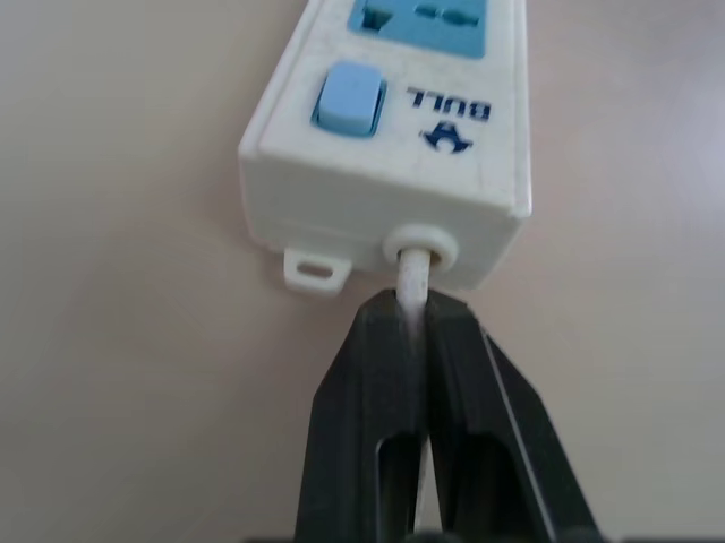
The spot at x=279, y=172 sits 93 mm from the camera.
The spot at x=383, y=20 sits 122 mm from the camera.
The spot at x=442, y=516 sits 72 mm from the camera.
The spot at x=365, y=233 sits 102 mm from the camera.
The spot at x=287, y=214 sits 101 mm from the camera.
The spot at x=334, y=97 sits 97 mm from the camera.
